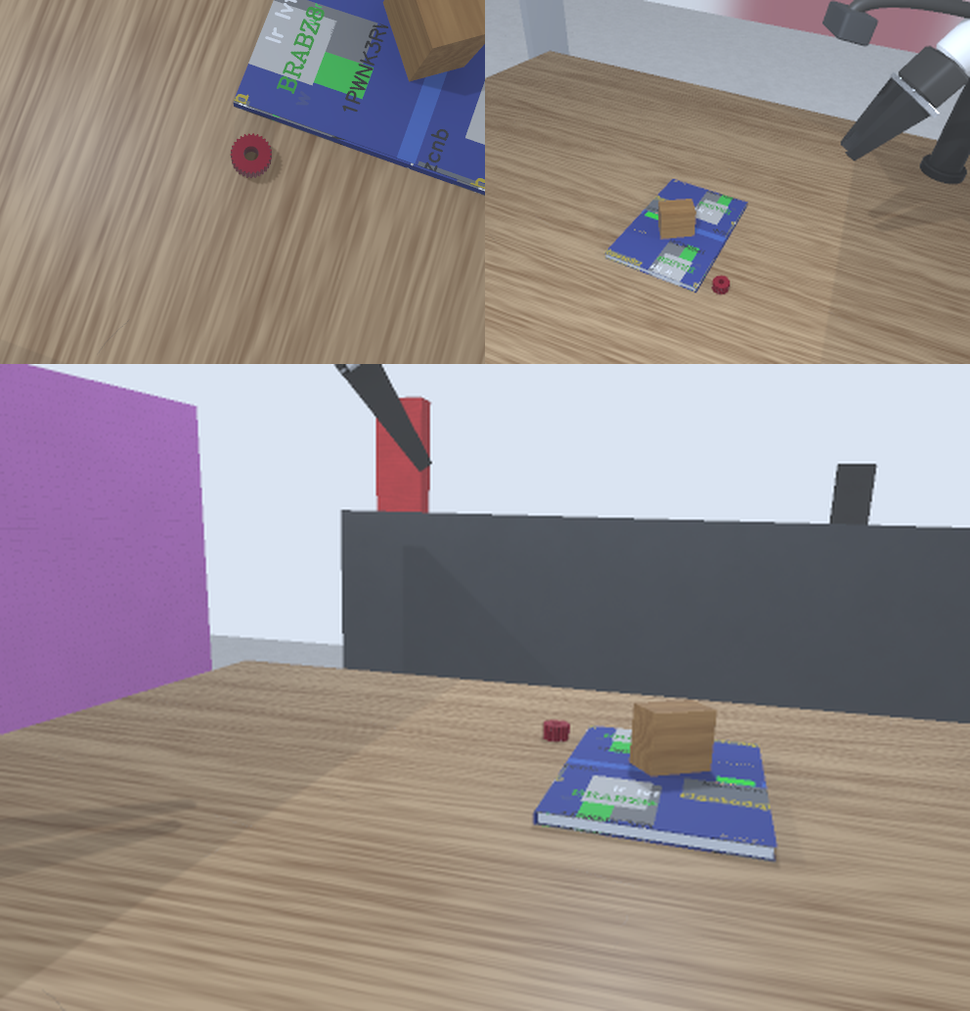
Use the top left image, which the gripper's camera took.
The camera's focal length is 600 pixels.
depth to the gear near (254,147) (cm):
35
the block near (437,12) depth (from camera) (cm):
31
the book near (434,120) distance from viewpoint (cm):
35
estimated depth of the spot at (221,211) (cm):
36
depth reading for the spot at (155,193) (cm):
36
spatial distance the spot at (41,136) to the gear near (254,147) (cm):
13
